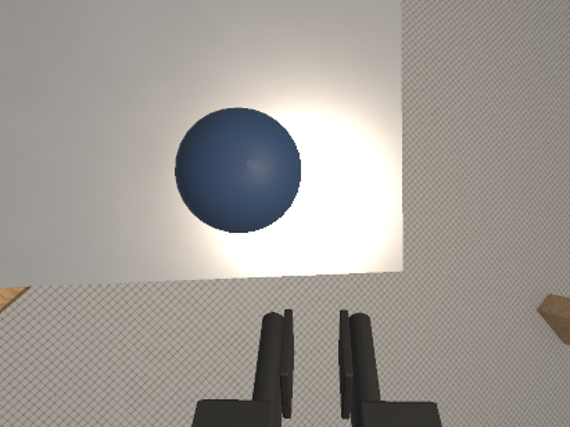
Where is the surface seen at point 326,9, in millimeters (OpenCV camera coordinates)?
(28, -134, 284)

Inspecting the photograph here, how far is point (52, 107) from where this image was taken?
0.804 ft

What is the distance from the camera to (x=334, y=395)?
1.008m

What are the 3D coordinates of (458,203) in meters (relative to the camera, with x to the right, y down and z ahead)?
(0.444, -0.027, 1.093)

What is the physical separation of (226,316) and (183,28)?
0.766 meters

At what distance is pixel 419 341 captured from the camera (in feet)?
3.486

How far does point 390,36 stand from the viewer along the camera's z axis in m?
0.295

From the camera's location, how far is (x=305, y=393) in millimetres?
991

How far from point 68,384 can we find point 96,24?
823 mm

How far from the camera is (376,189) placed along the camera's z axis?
292 millimetres

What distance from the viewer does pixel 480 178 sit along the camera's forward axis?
3.643ft

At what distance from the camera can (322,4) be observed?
0.284 m

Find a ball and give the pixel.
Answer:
[237,169]
